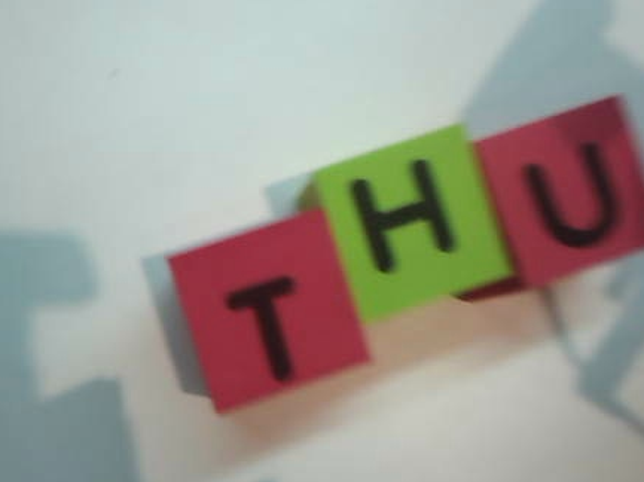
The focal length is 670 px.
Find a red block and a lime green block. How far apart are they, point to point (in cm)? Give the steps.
Red block: at (263, 292), depth ≈ 20.0 cm
Lime green block: at (433, 262), depth ≈ 20.6 cm
Gap across the image ≈ 5.2 cm
Depth gap = 20.6 − 20.0 = 0.6 cm
Straight-line distance = √(gap across the image² + depth gap²) = √(5.2² + 0.6²) = 5.2 cm
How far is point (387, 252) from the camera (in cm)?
20.5
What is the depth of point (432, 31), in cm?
26.2
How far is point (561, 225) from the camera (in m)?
0.209
